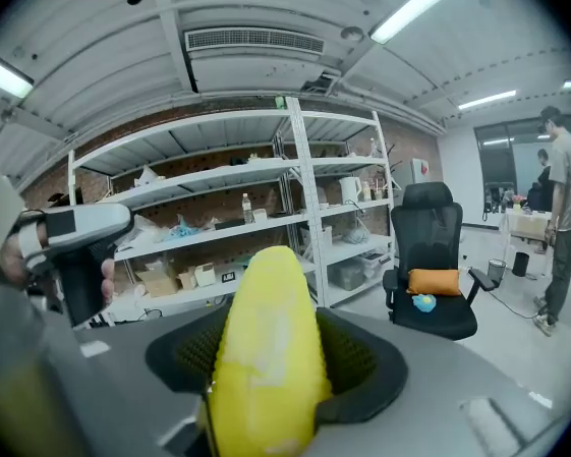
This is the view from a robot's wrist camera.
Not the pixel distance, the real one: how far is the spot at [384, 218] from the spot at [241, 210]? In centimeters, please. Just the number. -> 214.5
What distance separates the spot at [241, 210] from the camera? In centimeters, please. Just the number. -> 161.1
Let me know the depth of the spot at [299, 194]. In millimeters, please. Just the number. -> 1754
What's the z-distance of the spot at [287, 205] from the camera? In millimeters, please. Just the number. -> 1689
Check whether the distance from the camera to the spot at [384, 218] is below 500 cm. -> yes
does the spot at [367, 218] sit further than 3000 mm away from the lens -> no
